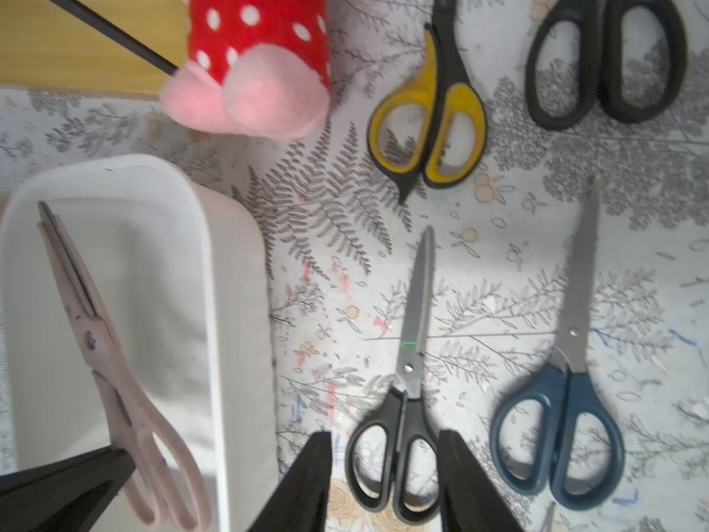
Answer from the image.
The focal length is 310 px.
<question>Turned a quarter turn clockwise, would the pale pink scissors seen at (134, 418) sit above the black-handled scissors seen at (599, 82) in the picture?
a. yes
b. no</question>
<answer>a</answer>
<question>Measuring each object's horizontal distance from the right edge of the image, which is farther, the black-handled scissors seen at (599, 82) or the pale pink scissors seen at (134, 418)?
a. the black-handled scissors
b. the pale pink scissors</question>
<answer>b</answer>
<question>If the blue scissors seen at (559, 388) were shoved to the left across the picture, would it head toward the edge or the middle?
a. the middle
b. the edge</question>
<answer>a</answer>
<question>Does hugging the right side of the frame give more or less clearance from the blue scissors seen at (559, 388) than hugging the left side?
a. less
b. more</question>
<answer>a</answer>
